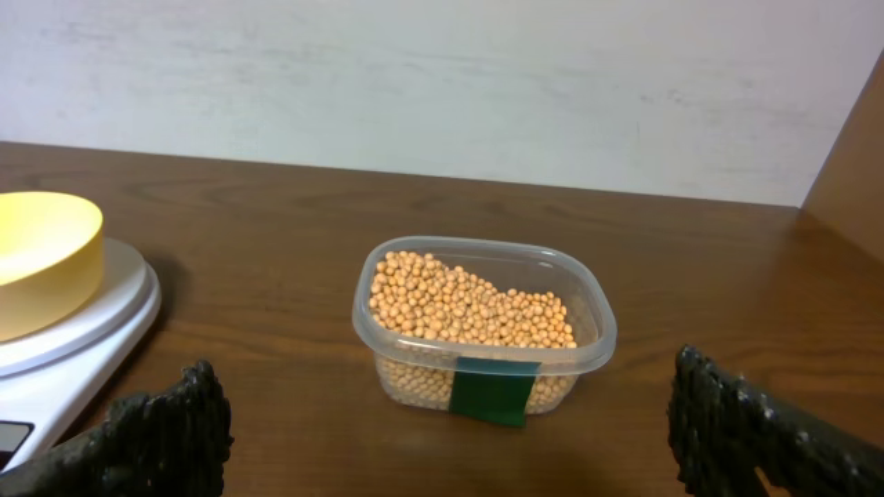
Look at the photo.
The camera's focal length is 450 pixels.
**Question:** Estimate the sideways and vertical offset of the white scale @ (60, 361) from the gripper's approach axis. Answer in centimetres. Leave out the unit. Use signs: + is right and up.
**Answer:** -23, -10

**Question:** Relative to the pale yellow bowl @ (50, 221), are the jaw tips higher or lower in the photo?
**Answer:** lower

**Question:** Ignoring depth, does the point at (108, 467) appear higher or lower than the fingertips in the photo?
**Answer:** lower

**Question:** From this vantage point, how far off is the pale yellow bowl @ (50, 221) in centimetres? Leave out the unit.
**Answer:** 31

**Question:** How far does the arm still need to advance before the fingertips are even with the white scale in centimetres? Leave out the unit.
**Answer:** 14

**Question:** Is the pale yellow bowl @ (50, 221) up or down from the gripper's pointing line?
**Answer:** down

